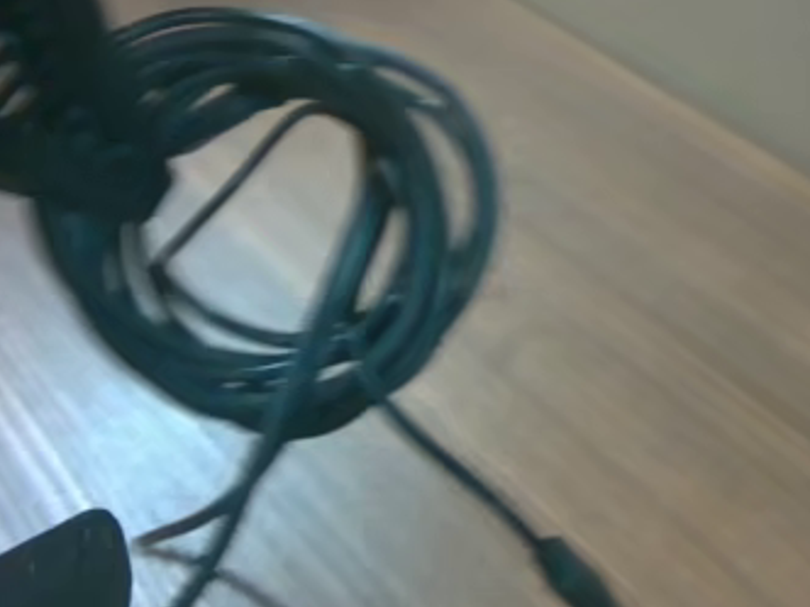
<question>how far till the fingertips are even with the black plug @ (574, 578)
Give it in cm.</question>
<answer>18.3 centimeters</answer>
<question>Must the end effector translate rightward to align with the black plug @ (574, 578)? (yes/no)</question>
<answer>yes</answer>
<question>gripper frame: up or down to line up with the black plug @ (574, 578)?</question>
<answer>down</answer>
